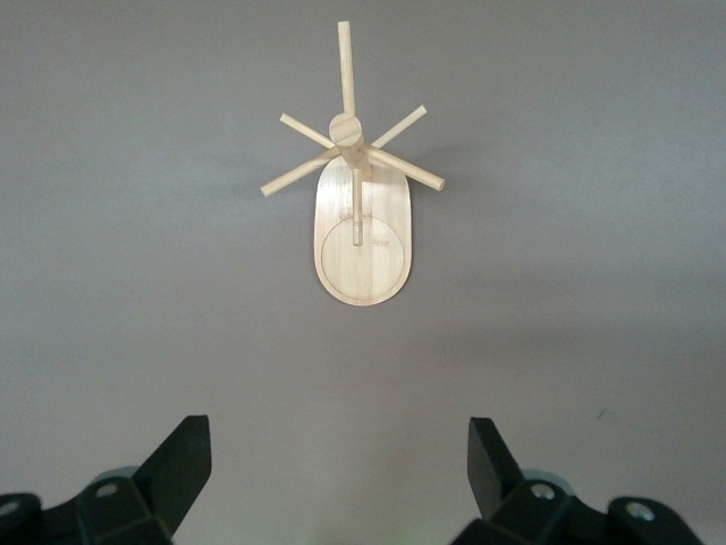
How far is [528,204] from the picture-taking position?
618mm

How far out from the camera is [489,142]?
2.000 ft

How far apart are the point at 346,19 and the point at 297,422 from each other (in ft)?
1.916

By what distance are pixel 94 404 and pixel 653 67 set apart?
0.949m

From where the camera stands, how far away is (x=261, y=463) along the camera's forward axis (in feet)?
2.234

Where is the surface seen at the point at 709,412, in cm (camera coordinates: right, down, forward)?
(50.6, 19.9, 64.3)

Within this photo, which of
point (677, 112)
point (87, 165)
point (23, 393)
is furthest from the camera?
point (23, 393)

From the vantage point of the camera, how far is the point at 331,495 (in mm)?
683

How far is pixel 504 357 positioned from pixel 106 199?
2.061 feet

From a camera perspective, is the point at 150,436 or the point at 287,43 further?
the point at 150,436

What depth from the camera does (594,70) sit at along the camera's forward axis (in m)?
0.592

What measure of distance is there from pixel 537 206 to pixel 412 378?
1.005ft

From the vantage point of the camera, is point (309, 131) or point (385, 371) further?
point (385, 371)

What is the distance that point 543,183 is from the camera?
2.011ft

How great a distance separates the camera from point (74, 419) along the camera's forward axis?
68.5cm

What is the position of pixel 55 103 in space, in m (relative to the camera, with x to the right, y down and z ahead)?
(-0.447, -0.249, 0.625)

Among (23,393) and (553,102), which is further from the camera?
(23,393)

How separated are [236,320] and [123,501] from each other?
571mm

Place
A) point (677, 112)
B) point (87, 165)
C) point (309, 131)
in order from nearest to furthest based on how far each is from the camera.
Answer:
point (309, 131), point (677, 112), point (87, 165)

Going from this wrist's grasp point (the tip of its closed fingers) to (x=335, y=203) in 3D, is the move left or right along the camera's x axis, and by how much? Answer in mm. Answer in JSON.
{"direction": "left", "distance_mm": 34}

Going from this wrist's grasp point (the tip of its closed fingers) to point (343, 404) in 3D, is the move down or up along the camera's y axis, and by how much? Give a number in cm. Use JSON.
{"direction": "down", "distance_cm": 13.0}

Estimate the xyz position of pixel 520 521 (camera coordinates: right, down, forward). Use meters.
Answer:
(0.033, 0.052, 0.093)

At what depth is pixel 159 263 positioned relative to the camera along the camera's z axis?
64.9 centimetres

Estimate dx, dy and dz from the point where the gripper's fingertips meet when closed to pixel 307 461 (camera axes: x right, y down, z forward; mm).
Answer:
(-80, 222, 513)

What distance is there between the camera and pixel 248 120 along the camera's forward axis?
0.618 metres

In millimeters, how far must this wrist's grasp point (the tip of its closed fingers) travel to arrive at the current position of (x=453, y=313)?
495

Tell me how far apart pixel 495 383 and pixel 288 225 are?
15.02 inches
